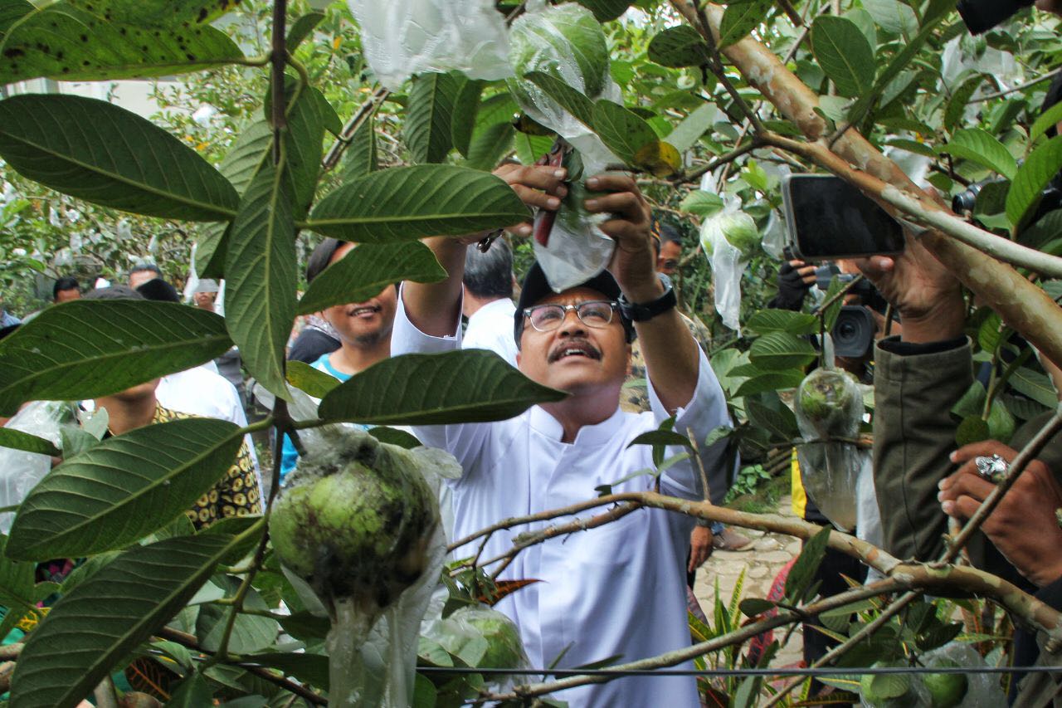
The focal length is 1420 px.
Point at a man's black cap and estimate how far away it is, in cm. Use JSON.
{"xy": [544, 290], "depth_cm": 224.5}
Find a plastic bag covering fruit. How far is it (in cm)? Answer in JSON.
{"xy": [382, 544], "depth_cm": 105.4}
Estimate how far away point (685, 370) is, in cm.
195.2
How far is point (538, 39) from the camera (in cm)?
117.5
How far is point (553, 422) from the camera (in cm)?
223.7
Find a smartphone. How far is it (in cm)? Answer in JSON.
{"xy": [835, 220], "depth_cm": 148.8}
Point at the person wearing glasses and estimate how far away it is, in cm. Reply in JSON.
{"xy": [583, 446], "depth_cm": 221.5}
